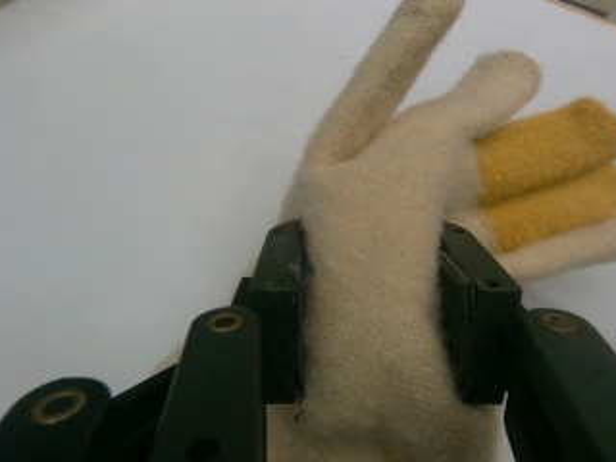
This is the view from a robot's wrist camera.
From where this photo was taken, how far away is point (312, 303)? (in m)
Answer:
0.086
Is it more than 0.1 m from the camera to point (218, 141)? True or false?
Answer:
true
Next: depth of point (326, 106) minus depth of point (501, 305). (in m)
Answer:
0.152
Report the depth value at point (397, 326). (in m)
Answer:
0.080
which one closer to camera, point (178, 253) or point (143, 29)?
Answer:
point (178, 253)
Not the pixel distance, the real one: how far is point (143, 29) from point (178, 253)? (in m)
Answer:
0.161
